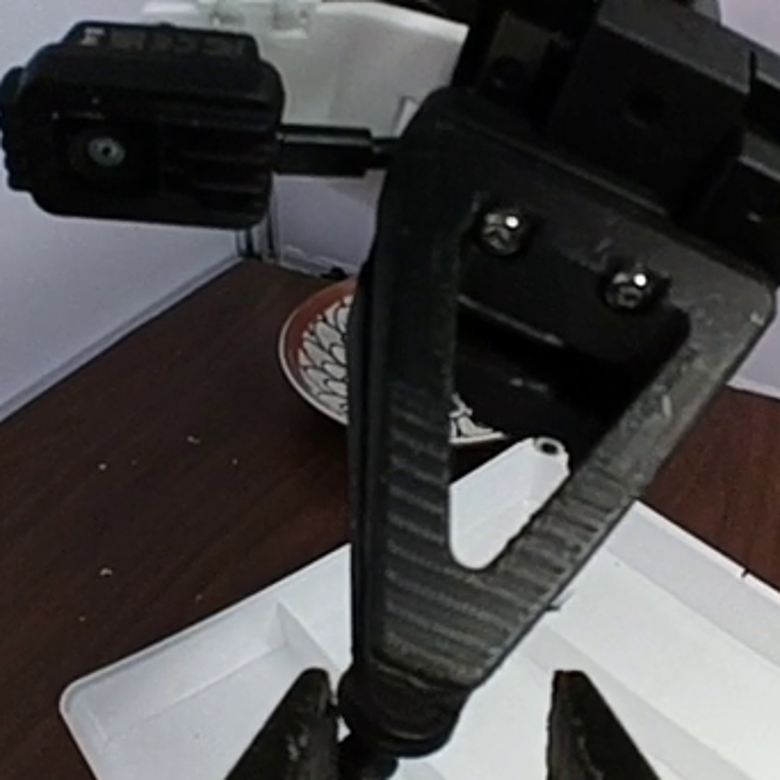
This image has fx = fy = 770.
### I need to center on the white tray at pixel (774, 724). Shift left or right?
right

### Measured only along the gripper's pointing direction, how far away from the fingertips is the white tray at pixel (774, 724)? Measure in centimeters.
11.9 centimeters

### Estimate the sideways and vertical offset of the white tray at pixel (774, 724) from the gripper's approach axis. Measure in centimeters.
right: 14.5 centimeters / down: 19.4 centimeters

